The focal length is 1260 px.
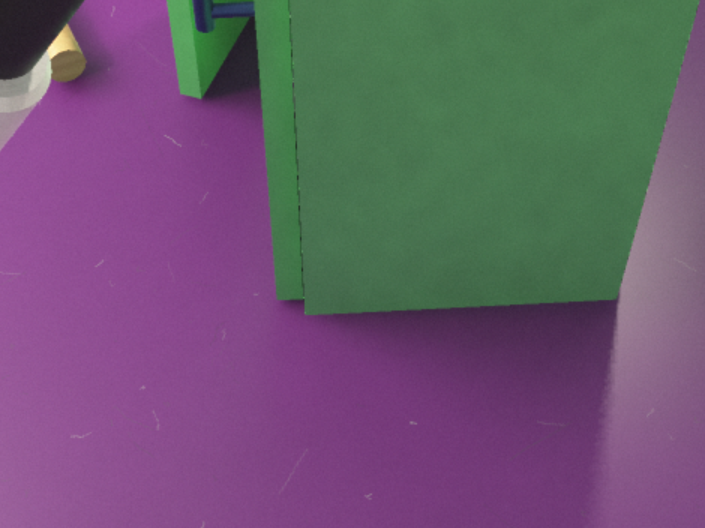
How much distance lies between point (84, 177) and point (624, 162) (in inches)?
12.31

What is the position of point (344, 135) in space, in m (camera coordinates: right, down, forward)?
(-0.004, -0.057, 0.558)

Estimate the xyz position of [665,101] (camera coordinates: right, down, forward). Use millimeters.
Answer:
(137, -71, 555)

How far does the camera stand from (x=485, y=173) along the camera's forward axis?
0.584 meters

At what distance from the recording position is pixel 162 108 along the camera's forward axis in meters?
0.758

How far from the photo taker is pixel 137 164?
2.395 feet

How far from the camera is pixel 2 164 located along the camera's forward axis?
2.395ft

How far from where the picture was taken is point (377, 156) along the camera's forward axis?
57.1cm

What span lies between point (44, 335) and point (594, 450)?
286 mm

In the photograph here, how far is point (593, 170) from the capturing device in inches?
23.15

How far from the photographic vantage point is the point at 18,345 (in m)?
0.651

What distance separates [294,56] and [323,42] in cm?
1.4

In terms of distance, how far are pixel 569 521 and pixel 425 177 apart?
17.3 centimetres

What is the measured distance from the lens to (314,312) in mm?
662

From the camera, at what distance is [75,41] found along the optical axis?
76.7 centimetres

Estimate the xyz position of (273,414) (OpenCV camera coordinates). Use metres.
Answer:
(-0.039, 0.075, 0.626)
